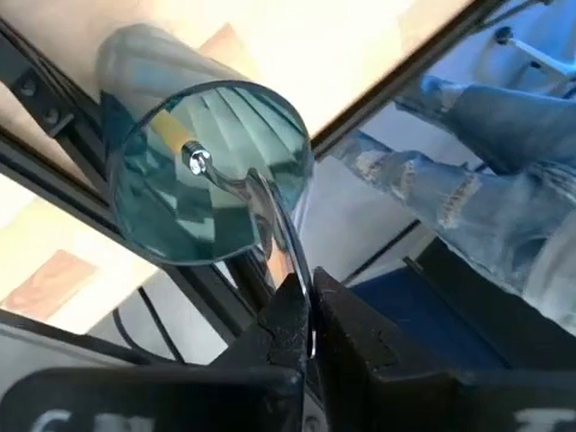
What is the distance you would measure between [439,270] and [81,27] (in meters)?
2.28

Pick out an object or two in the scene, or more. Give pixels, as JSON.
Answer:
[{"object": "spoon", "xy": [269, 222]}]

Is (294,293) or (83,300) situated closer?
(294,293)

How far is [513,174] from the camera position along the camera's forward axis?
0.80 meters

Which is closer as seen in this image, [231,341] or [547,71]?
[231,341]

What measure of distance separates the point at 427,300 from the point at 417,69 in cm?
193.2

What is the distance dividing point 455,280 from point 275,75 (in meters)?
2.10

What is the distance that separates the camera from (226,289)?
8.41 inches

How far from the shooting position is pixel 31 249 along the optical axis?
307 millimetres

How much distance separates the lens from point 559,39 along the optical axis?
5.847 ft

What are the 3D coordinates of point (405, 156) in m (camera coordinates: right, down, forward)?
(0.290, -0.148, 0.986)

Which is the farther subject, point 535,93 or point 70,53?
point 535,93

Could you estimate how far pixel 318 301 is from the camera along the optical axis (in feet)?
0.29

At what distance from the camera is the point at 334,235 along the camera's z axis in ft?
6.35

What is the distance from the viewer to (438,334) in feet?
6.42

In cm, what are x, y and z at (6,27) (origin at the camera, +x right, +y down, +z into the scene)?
(-16.5, -11.1, 21.8)

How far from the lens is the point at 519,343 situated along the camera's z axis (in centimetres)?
184.0

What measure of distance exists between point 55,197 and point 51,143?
0.125 feet
